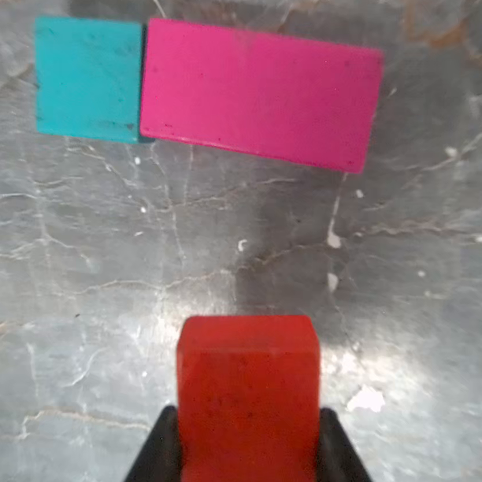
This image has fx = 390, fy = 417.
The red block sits 76 mm from the camera.
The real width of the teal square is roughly 30 mm.
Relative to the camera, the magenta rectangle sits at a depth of 101 mm.
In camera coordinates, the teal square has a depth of 107 mm.
